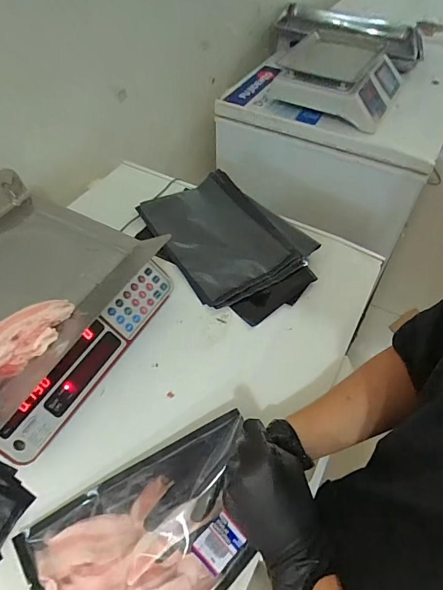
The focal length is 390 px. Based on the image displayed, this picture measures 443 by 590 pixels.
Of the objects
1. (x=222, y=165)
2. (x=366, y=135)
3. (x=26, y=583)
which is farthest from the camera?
(x=222, y=165)

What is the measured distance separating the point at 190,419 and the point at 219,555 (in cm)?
18.1

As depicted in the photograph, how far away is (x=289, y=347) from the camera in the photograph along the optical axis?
0.654m

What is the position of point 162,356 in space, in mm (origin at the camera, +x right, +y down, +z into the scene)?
(-94, 97, 616)

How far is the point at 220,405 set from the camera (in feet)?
1.916

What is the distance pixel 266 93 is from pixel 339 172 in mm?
299

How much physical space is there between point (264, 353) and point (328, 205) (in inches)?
24.95

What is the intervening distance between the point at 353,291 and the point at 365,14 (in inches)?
43.15

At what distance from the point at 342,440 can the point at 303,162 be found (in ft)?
2.757

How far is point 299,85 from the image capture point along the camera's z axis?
3.335 ft

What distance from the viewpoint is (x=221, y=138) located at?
1.199m

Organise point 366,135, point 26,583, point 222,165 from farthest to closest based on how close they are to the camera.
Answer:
point 222,165
point 366,135
point 26,583

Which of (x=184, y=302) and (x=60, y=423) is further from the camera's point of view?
(x=184, y=302)

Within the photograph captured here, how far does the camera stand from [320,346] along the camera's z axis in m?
0.656

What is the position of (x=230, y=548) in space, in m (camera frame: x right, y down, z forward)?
(0.010, 0.280, 0.431)

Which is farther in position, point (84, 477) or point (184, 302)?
point (184, 302)

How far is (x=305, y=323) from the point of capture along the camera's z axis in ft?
2.211

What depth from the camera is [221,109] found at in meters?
1.136

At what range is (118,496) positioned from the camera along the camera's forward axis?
0.479 metres

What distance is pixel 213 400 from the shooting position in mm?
589

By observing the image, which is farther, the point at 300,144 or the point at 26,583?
the point at 300,144

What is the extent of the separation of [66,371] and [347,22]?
1384mm

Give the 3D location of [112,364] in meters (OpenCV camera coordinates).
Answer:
(-0.163, 0.104, 0.581)
